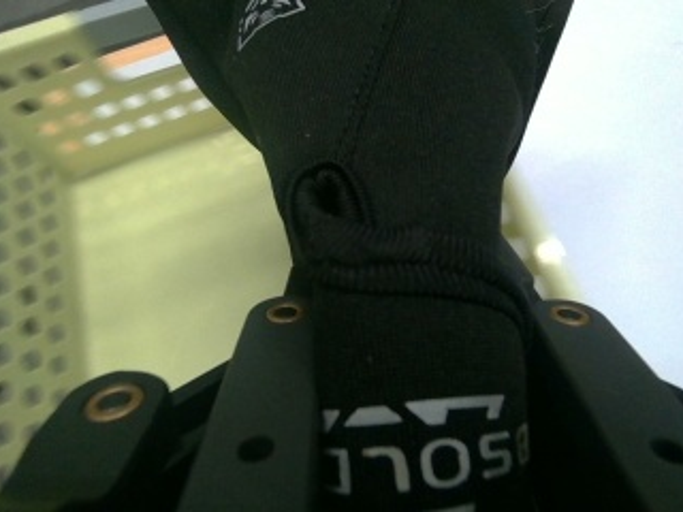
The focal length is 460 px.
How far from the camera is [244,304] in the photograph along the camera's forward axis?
232 millimetres

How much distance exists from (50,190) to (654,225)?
0.315 m

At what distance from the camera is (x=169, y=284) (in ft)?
0.786

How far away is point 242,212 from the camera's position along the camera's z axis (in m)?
0.251

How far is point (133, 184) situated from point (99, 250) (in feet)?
0.134

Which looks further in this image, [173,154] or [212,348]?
[173,154]

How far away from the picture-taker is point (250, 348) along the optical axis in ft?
0.243

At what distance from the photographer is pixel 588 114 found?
0.255m

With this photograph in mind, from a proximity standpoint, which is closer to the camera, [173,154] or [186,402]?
[186,402]

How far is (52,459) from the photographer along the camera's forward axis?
0.182 feet

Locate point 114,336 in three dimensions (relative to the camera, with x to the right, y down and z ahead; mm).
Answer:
(-111, 39, 233)

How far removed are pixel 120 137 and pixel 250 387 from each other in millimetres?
238

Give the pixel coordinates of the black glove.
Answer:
(400, 161)

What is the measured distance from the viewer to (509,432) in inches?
2.56

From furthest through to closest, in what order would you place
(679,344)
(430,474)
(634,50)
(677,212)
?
(634,50), (677,212), (679,344), (430,474)

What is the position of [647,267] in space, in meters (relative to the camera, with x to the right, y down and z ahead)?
(0.152, 0.006, 0.219)

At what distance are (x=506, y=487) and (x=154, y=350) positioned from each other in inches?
7.86

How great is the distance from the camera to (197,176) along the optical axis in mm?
263
